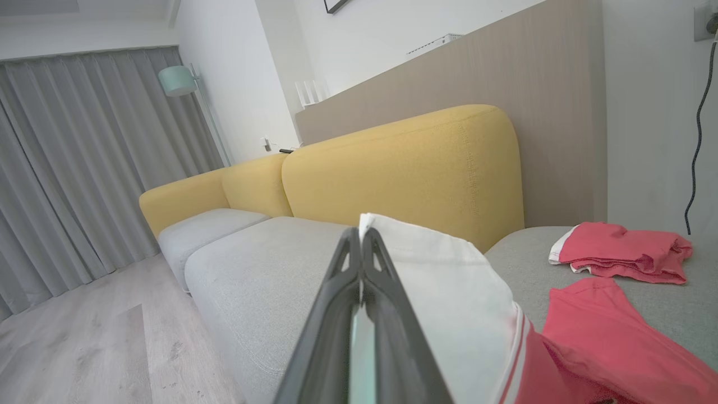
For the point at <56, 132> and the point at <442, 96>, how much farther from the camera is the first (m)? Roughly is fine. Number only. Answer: 1.3
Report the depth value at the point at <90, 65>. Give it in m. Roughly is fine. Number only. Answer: 2.4
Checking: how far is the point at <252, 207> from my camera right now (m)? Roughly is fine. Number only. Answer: 2.0
